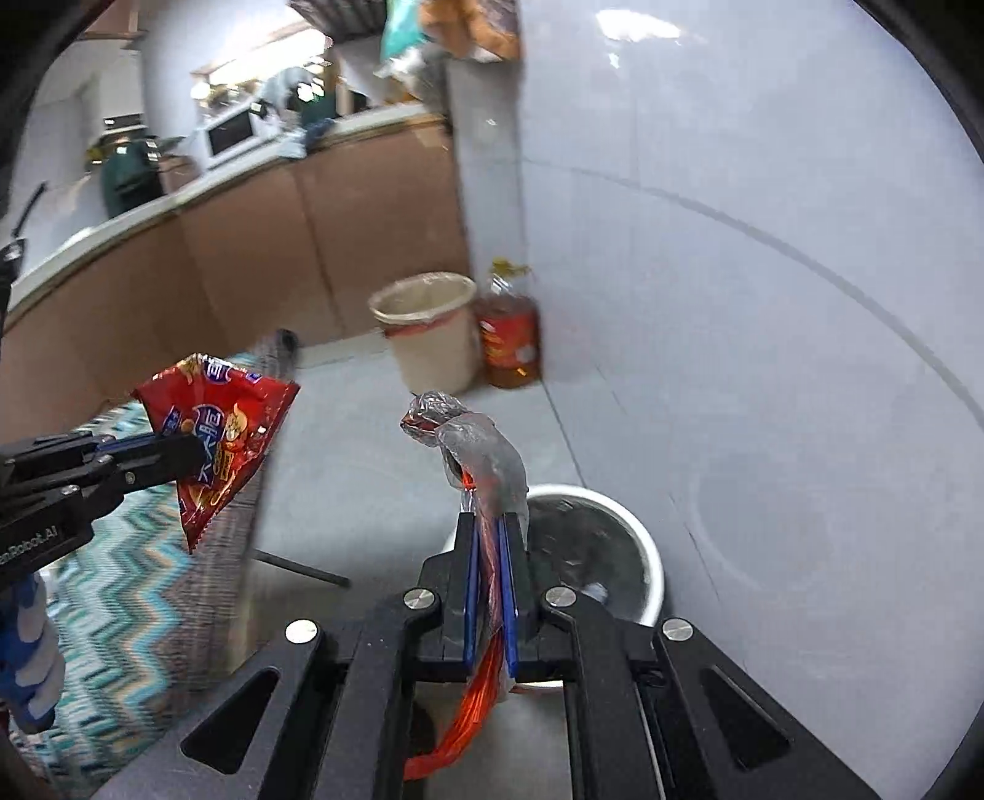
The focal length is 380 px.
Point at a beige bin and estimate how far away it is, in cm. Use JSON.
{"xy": [425, 317], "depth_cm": 84.6}
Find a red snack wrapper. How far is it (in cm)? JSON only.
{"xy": [234, 409], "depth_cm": 13.6}
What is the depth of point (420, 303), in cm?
104.3
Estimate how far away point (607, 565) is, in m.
0.471
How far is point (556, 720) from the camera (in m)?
0.454
